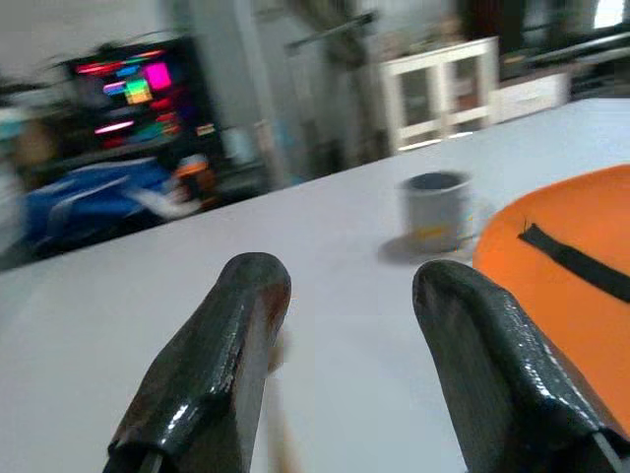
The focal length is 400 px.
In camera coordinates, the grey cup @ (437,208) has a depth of 0.41m.
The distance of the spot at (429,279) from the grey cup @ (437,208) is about 0.33m.
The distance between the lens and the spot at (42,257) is 0.85m.
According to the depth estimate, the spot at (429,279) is 0.10m from the camera.
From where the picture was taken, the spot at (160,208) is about 0.87m away.
